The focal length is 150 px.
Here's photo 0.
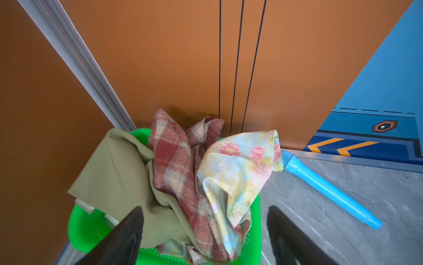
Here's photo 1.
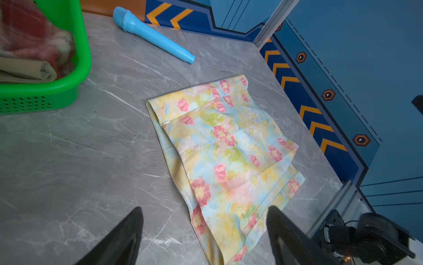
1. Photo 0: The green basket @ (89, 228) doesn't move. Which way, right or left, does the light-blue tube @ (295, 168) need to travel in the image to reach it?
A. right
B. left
B
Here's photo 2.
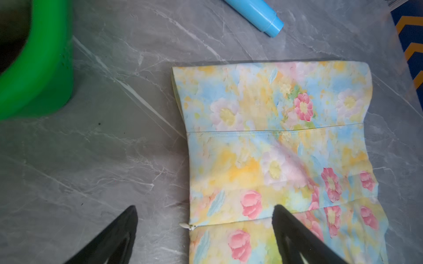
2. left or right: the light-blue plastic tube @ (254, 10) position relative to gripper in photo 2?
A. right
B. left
A
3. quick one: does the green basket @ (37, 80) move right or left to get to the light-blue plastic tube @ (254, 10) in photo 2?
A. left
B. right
B
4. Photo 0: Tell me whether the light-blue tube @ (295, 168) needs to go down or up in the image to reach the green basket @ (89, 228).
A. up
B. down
B
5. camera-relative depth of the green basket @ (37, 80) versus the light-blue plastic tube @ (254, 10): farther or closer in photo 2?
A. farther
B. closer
B
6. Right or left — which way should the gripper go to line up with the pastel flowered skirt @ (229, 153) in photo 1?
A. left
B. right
B
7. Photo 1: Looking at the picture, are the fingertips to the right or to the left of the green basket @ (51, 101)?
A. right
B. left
A
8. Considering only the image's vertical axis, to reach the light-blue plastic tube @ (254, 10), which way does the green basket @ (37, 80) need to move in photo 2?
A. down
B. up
B
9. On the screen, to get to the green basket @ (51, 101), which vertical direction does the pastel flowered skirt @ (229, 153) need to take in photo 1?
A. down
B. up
B
